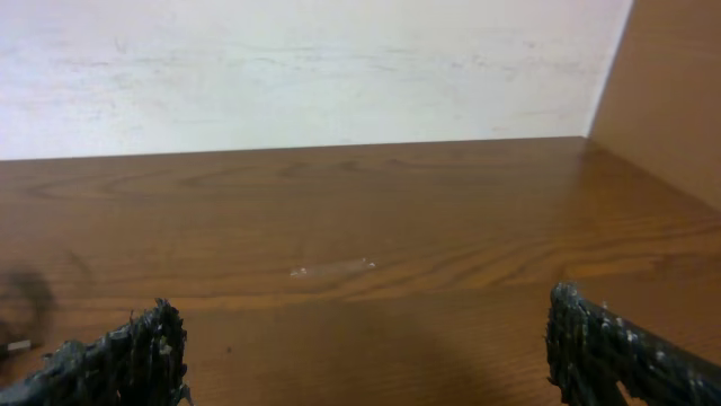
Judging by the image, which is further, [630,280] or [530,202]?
[530,202]

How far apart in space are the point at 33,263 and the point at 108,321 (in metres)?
0.135

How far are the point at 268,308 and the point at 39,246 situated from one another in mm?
269

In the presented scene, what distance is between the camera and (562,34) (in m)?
0.580

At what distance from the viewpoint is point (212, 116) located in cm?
56.4

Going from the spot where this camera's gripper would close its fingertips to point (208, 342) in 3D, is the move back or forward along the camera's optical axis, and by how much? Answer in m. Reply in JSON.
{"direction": "forward", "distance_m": 0.189}

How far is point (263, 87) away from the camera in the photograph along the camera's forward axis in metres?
0.553

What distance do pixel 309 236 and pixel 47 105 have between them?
447mm

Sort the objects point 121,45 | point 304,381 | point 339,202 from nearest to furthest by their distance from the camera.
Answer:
point 304,381, point 339,202, point 121,45

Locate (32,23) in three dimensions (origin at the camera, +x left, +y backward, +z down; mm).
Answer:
(422, -471, -230)

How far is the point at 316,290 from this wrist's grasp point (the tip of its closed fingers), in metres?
0.245

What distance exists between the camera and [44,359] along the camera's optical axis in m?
0.267

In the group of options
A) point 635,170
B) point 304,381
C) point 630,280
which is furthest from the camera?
point 635,170

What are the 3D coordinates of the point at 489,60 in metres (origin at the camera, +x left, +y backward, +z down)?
(-0.212, -0.584, -0.226)

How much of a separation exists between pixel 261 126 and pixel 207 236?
0.242m

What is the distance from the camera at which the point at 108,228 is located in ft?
1.337

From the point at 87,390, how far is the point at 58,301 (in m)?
0.337

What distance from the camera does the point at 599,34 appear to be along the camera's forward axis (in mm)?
589

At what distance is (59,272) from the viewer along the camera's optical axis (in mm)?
347

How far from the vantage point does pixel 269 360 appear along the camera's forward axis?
271 mm

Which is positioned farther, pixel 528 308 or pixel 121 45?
pixel 121 45

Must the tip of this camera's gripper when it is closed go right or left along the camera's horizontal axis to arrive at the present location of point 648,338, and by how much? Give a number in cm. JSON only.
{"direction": "right", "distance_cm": 5.3}

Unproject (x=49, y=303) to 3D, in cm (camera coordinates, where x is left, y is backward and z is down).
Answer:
(26.7, -31.4, 8.9)

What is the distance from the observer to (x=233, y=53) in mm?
523

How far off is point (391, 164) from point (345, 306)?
0.293 meters

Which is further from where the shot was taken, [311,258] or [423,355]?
[311,258]

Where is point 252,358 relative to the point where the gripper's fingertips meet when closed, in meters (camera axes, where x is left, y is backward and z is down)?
(0.078, -0.178, 0.083)
